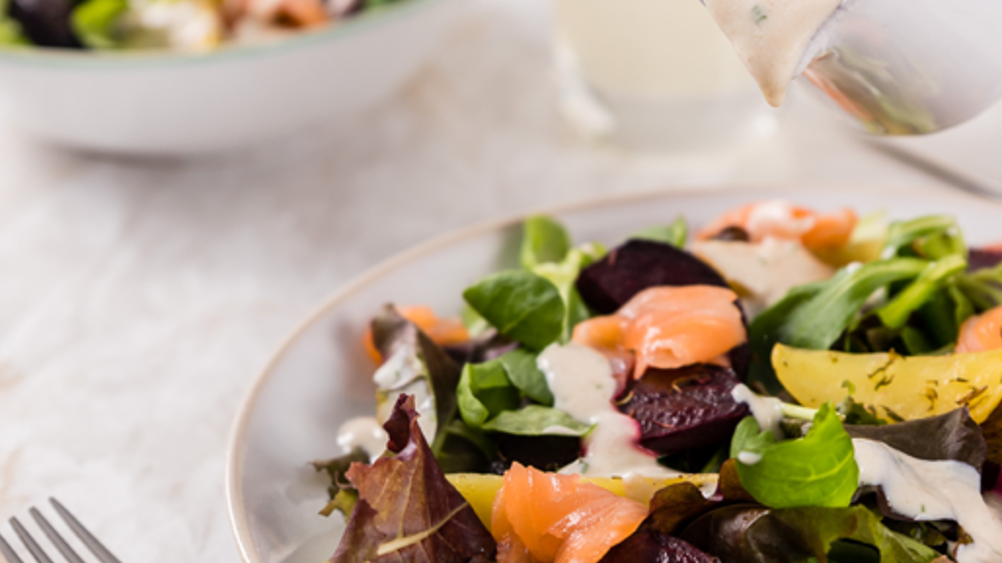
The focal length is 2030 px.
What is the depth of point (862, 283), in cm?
53.4
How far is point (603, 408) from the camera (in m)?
0.513
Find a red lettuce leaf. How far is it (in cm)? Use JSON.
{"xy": [400, 540], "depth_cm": 46.2}
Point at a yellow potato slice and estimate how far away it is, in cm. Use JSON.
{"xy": [616, 486], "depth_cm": 48.0}
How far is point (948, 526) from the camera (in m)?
0.472
